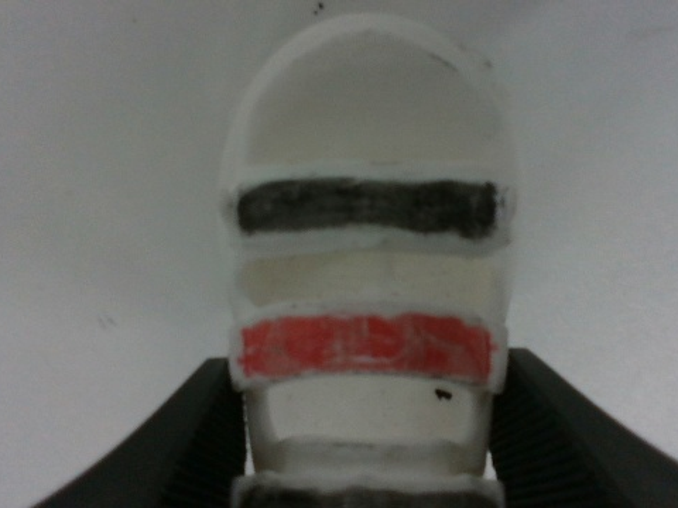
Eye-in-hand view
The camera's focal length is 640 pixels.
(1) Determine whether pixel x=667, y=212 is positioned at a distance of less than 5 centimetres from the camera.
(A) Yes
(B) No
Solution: B
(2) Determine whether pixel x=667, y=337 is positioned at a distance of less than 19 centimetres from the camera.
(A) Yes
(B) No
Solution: A
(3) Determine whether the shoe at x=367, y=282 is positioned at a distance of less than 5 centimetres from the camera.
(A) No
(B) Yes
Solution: A
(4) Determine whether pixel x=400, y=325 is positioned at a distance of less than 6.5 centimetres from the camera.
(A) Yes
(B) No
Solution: B
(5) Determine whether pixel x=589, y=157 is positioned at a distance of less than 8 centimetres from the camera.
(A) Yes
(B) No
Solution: B
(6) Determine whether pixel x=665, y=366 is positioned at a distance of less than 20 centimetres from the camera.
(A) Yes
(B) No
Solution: A
